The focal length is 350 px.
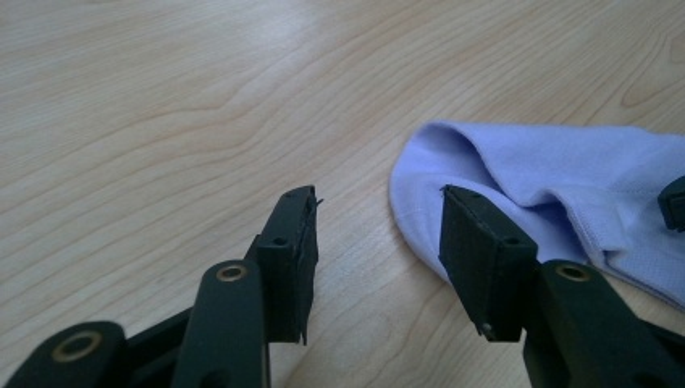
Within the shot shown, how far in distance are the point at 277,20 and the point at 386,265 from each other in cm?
15.1

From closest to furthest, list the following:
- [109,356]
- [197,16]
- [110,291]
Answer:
[109,356], [110,291], [197,16]

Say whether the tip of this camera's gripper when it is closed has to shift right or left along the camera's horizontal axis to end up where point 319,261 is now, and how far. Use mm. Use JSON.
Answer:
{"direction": "left", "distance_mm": 18}

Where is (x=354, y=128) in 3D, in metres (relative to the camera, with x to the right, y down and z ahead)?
(0.005, -0.030, 0.161)

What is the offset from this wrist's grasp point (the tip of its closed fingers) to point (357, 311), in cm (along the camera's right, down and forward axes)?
(-0.4, 3.3, 0.7)

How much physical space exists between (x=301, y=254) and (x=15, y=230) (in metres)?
0.12

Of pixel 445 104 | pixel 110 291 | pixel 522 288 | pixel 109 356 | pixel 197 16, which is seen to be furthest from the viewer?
pixel 197 16

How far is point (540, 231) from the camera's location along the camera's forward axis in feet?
0.44

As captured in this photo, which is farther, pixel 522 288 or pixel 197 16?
pixel 197 16

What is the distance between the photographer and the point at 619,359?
4.8cm

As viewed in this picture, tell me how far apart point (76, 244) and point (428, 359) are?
13.0 cm

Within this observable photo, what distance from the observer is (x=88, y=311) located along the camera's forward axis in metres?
0.12

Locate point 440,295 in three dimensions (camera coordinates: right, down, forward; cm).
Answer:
(3.5, 3.6, 12.6)

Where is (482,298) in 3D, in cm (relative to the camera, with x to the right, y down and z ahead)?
(3.1, 2.3, 7.7)

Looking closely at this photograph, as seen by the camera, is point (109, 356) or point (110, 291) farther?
point (110, 291)

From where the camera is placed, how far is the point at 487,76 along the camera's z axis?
18.5cm

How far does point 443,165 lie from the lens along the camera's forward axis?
5.82 inches

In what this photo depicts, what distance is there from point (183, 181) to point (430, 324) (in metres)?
0.11

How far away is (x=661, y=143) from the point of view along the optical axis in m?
0.15

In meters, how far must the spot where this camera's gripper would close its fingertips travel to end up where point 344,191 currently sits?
0.03

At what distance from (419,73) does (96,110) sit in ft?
0.51

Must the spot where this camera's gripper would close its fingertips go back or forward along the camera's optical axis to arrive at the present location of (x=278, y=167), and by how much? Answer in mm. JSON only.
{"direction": "forward", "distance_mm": 34}

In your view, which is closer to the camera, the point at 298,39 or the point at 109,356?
the point at 109,356

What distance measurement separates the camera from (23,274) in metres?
0.12

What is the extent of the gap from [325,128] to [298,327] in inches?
4.00

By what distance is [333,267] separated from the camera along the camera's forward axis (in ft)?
0.42

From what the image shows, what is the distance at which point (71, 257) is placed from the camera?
123 mm
